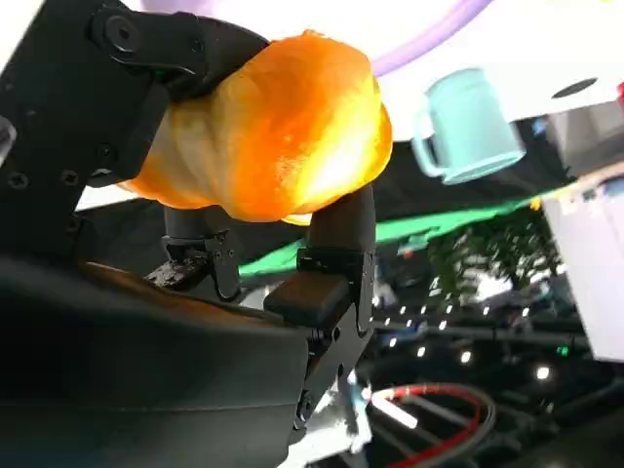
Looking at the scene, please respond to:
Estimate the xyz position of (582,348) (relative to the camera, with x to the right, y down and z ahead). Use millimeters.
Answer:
(2801, 1152, 3921)

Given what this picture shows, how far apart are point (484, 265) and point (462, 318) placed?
112.2 centimetres

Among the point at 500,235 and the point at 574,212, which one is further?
the point at 500,235

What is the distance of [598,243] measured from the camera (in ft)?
6.49

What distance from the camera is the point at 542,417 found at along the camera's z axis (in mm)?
3632

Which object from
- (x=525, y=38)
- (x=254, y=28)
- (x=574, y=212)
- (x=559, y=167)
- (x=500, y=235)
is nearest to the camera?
(x=254, y=28)

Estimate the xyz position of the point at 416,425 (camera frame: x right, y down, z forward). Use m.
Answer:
(1.127, 2.034, 4.102)

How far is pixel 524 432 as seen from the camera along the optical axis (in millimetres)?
3621

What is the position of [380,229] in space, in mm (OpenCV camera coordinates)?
(154, -19, 868)

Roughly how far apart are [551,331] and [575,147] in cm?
313.1

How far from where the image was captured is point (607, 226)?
1.90 m

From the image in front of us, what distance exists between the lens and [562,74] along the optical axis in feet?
1.48

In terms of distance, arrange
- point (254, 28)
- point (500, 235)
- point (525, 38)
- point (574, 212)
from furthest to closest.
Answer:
1. point (500, 235)
2. point (574, 212)
3. point (525, 38)
4. point (254, 28)

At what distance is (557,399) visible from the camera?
3.70 meters

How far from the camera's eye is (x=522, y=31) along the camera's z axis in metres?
0.32

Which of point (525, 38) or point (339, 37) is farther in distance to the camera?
point (525, 38)

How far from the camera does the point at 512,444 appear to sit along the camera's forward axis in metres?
3.58

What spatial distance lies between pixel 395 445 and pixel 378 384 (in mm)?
793

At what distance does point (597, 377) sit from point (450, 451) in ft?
5.24

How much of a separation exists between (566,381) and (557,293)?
2.914ft

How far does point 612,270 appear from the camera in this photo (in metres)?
1.95

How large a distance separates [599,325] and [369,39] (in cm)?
247.9

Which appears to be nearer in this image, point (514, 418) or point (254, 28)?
point (254, 28)
